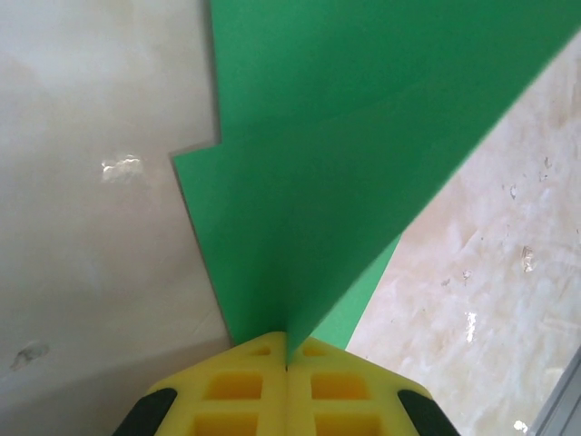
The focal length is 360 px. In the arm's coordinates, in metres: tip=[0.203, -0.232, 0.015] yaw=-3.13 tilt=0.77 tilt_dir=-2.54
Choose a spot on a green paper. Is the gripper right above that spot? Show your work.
Green paper: pixel (356, 104)
Going straight down, the gripper lands at: (280, 347)
Gap right in the picture ~ 0.004 m
Gap up in the picture ~ 0.061 m
Picture right, in the arm's axes = (cos(yaw), sin(yaw)) = (cos(-3.13), sin(-3.13)) = (-1.000, -0.012)
Picture up, in the arm's axes = (-sin(yaw), cos(yaw)) = (0.012, -1.000)
Move = gap right * picture right + gap up * picture up = 0.004 * (-1.000, -0.012) + 0.061 * (0.012, -1.000) = (-0.003, -0.061) m
Goal = tip + move = (0.203, -0.232) + (-0.003, -0.061) = (0.200, -0.293) m
Length of the move = sqrt((-0.003)**2 + (-0.061)**2) = 0.061 m
Lined up (within 0.02 m)? 0.061 >= 0.02, so no
